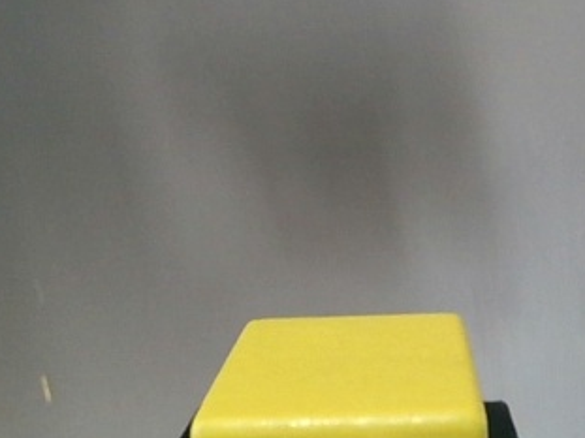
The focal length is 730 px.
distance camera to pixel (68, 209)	353 mm
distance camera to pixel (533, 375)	317 mm
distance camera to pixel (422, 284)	324 mm
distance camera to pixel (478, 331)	320 mm
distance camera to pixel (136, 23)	343 mm
